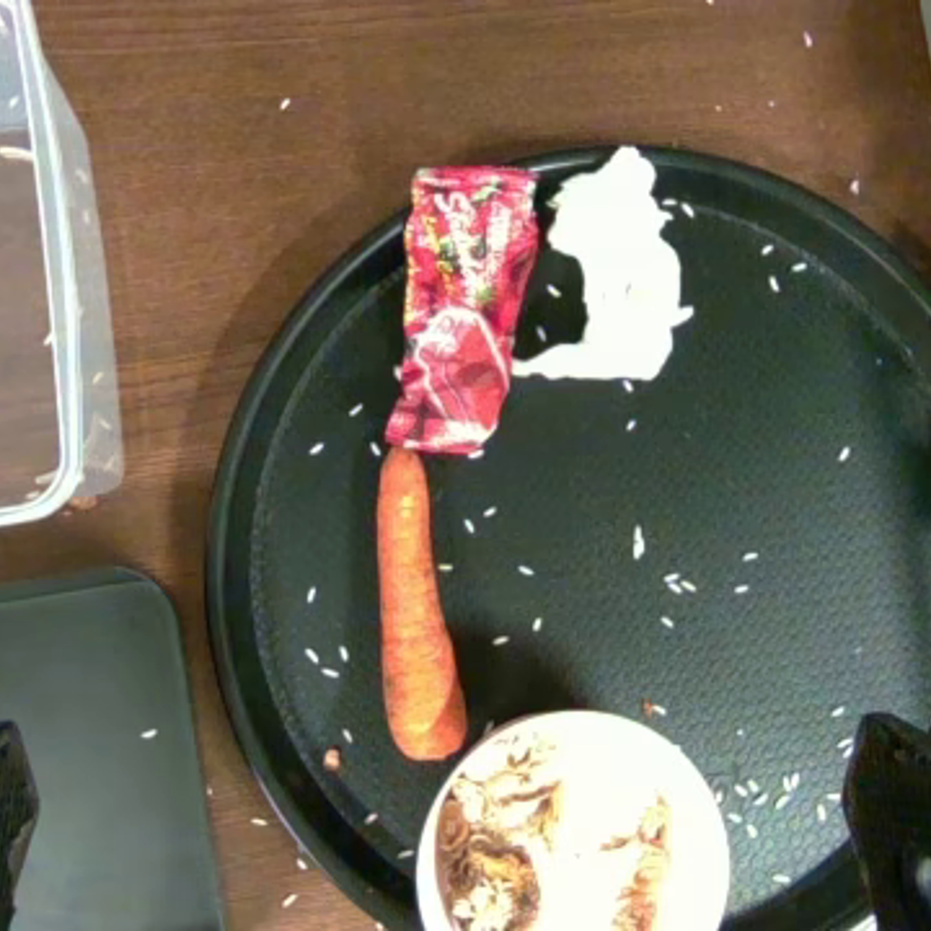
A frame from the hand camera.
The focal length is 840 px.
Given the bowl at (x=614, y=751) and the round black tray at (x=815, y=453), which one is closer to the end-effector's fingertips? The bowl
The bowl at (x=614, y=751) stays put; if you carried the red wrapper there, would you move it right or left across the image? Right
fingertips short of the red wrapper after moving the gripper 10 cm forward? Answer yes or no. Yes
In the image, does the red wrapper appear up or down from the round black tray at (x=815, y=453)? Up
